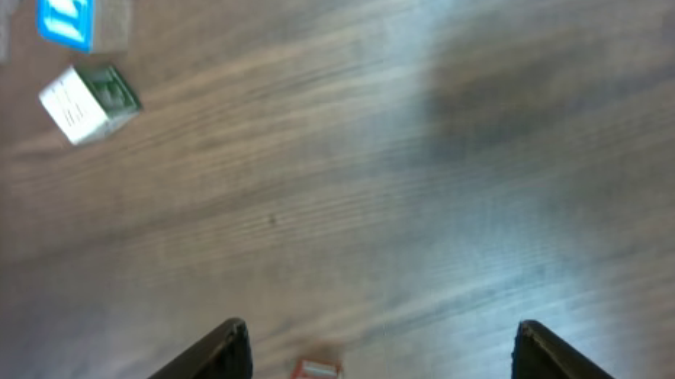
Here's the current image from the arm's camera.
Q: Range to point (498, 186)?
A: Somewhere near 24.5 cm.
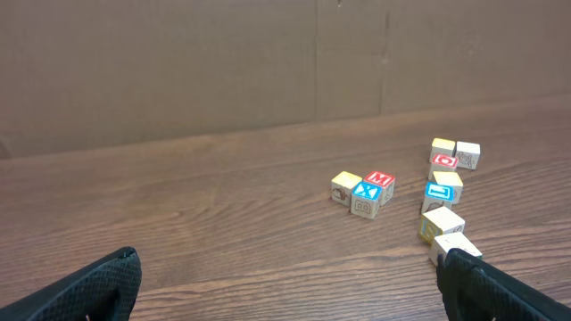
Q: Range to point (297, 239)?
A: Somewhere near 33.6 cm.
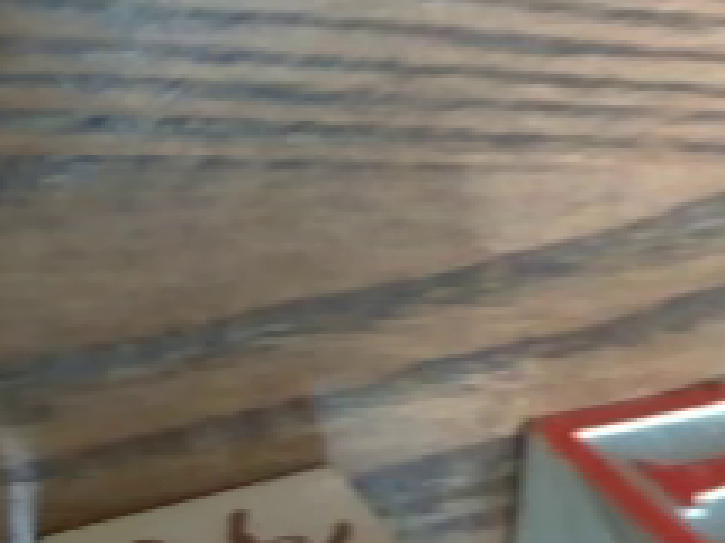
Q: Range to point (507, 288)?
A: Somewhere near 11.5 cm.
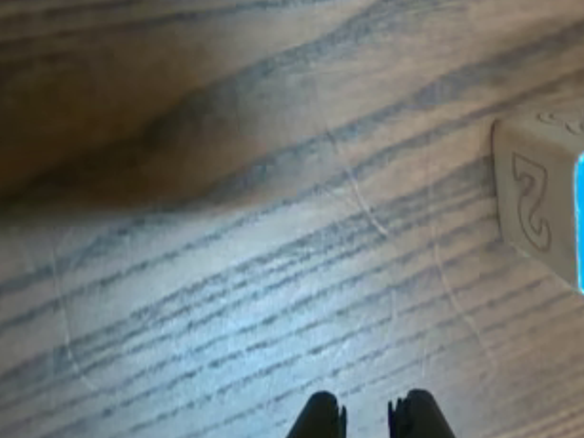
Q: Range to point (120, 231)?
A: Somewhere near 12.4 cm.
